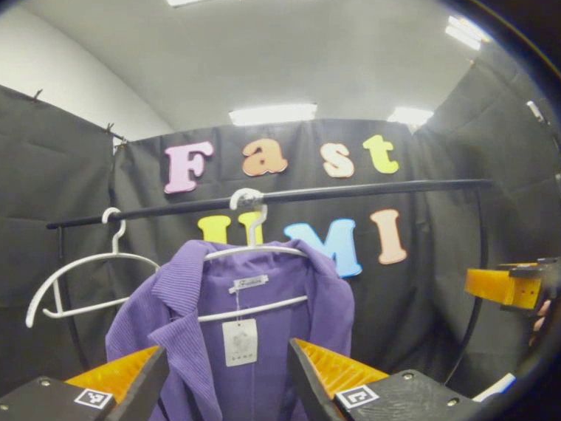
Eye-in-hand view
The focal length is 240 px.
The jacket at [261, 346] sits 306 millimetres from the camera.
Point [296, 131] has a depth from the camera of 1365 millimetres.
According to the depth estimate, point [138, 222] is 1058 millimetres from the camera.
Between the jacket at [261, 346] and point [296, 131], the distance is 1317 millimetres.
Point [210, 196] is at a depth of 1187 millimetres.
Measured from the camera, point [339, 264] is 1105 millimetres away.
